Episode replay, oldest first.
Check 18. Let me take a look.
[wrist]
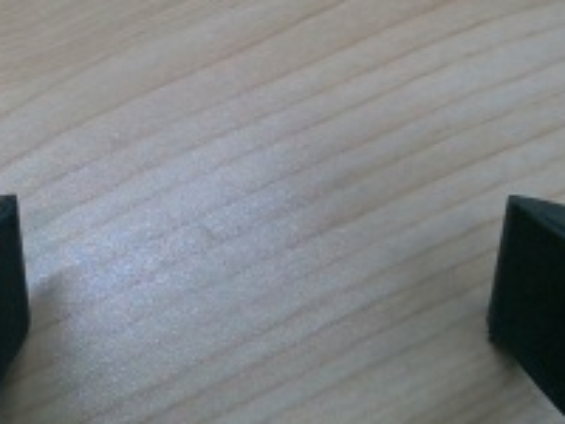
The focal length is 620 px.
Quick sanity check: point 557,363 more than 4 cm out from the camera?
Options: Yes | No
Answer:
Yes
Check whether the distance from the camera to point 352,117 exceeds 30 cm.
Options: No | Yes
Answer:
No
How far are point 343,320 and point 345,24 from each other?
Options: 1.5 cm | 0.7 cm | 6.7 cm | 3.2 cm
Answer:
6.7 cm
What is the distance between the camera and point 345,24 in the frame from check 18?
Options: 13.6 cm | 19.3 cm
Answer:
13.6 cm
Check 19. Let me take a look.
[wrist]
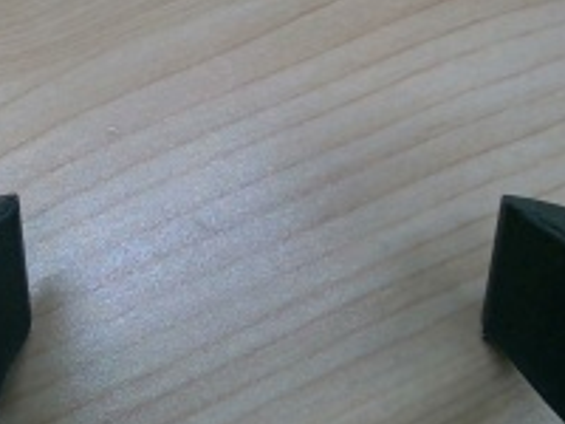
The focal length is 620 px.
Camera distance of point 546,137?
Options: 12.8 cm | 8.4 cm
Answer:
12.8 cm
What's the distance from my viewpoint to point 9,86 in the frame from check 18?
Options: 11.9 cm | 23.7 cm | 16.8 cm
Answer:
11.9 cm
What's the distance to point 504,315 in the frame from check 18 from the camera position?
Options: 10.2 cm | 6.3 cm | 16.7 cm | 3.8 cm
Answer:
10.2 cm
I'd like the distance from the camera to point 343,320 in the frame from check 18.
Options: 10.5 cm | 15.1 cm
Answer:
10.5 cm
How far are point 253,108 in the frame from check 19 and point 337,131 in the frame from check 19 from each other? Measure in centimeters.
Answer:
1.7 cm.
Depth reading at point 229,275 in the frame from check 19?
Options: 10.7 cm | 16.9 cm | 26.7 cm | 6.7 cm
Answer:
10.7 cm
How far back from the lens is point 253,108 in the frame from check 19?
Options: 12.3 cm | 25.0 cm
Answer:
12.3 cm
